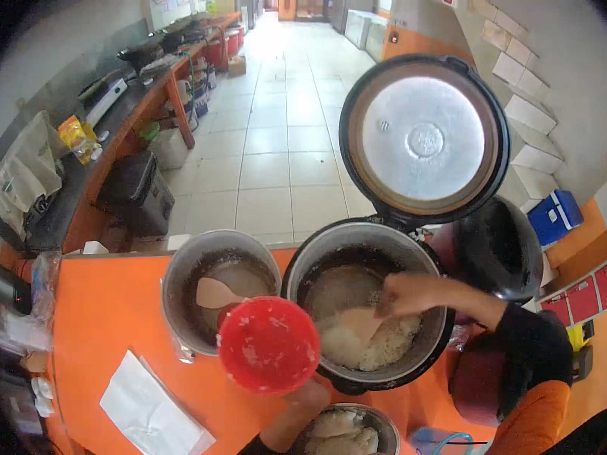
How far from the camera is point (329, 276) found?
0.436m

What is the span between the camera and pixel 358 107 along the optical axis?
29.4 centimetres

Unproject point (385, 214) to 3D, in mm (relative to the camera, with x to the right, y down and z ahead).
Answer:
(136, -22, 368)

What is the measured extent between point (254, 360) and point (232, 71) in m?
3.574

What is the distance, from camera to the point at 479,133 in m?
0.247

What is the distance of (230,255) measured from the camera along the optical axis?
1.738 feet

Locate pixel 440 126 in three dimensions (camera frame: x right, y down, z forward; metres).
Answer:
(0.196, -0.148, 0.270)

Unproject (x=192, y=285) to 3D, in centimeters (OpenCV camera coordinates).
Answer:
(-24.5, 12.6, 45.9)

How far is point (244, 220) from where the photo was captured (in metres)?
1.655

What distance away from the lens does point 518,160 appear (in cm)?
113.7

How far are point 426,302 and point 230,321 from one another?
0.769 ft

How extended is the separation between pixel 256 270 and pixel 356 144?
36.9 centimetres

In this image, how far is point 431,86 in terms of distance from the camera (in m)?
0.239

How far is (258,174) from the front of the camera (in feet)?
6.074

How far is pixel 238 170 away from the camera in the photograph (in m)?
1.862

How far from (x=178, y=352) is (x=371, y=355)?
0.387 m

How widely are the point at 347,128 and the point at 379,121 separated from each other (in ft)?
0.164
